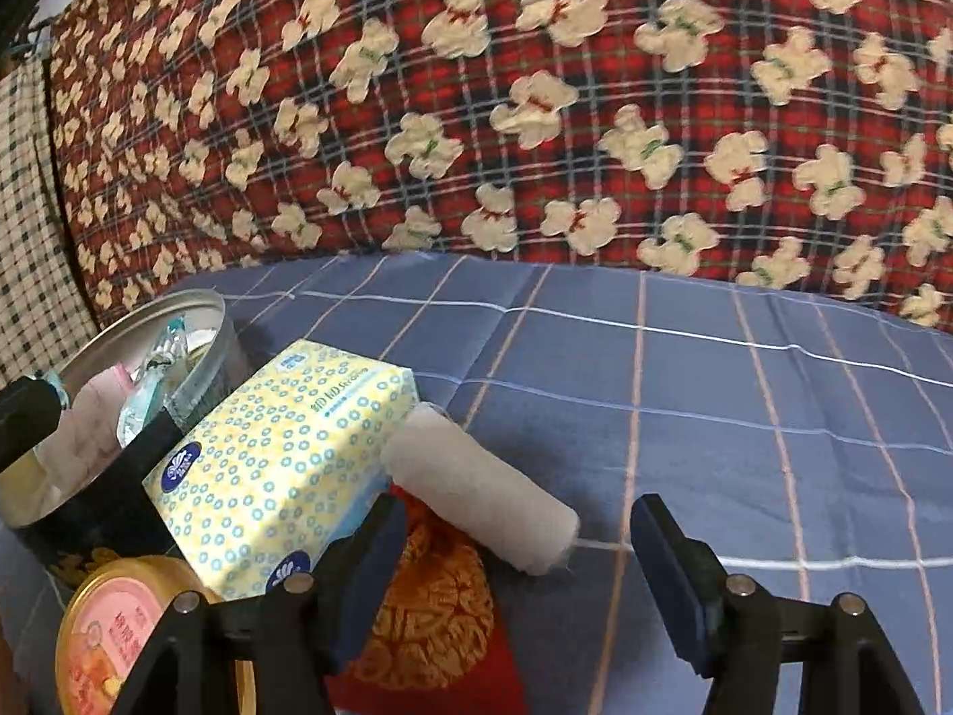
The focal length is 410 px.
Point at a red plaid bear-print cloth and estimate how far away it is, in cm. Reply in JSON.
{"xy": [794, 109], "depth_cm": 23.3}
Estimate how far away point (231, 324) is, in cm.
23.0
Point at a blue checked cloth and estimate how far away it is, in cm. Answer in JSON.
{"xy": [839, 446], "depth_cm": 19.5}
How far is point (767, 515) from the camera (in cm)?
17.0
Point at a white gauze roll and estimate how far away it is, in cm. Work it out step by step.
Location: (431, 458)
Edge pixels: (396, 430), (565, 557)
Size in pixels = sqrt((565 - 396)^2 + (557 - 430)^2) = 211 px
Actual size: about 8.0 cm
Depth = focal length * actual size / size in pixels = 410 * 8.0 / 211 = 15.5 cm
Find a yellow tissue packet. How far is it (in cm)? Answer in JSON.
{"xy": [278, 474], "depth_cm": 13.7}
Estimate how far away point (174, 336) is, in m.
0.204
